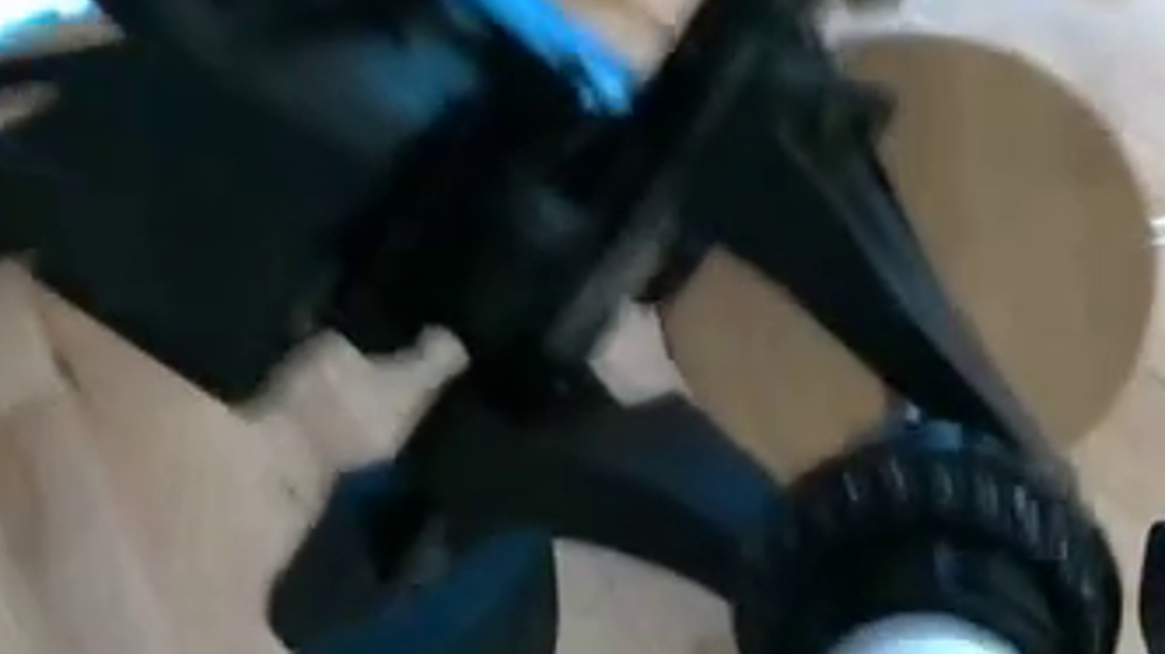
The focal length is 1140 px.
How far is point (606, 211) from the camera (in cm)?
18.2
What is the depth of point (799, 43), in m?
0.169
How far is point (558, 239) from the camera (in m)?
0.178
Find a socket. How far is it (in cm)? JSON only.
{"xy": [946, 557], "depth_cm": 14.5}
